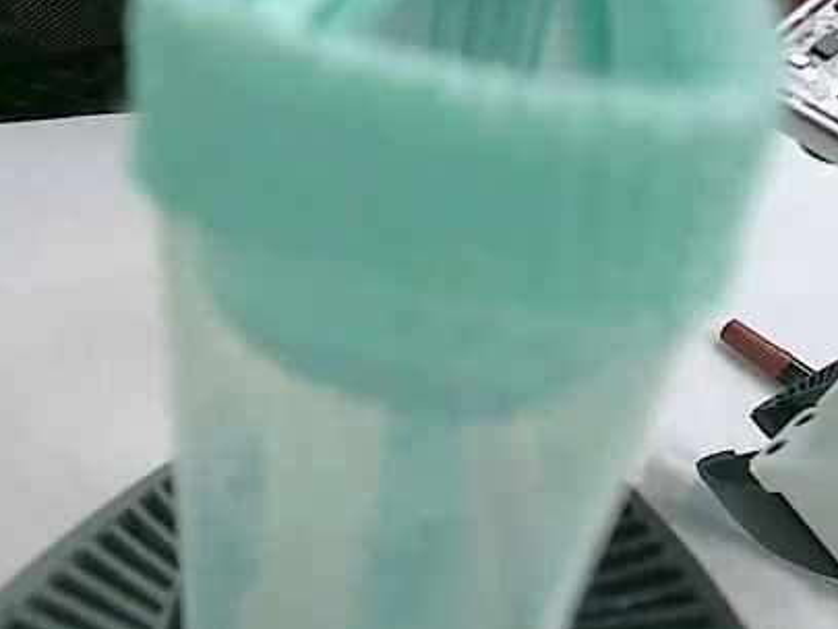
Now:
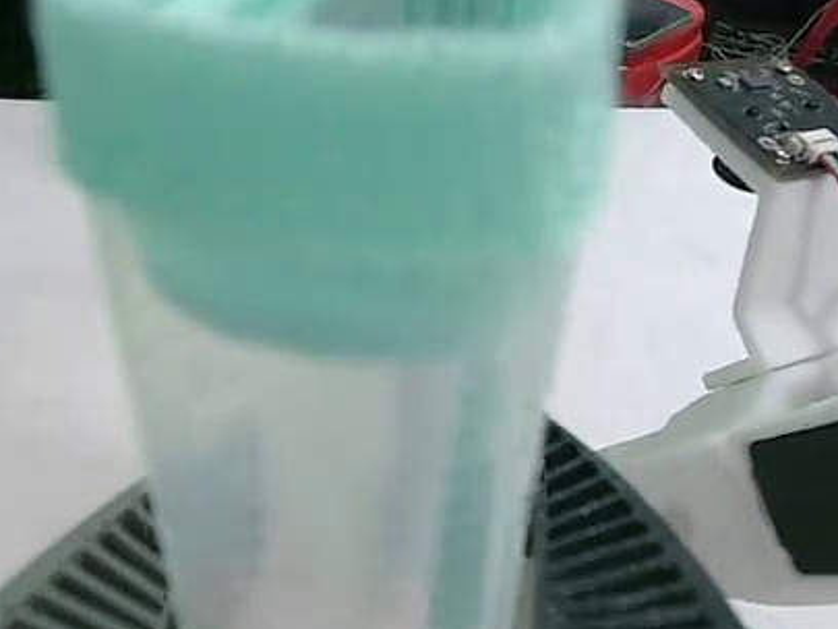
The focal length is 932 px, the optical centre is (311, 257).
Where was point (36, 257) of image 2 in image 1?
out of view
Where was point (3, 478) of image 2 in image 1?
out of view
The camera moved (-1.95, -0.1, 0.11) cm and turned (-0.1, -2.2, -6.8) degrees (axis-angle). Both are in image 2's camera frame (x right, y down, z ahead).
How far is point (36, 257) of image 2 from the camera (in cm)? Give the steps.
In image 1: out of view, so can't triangulate
Estimated depth ≈ 33.2 cm
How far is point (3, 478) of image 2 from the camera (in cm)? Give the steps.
In image 1: out of view, so can't triangulate
Estimated depth ≈ 26.5 cm
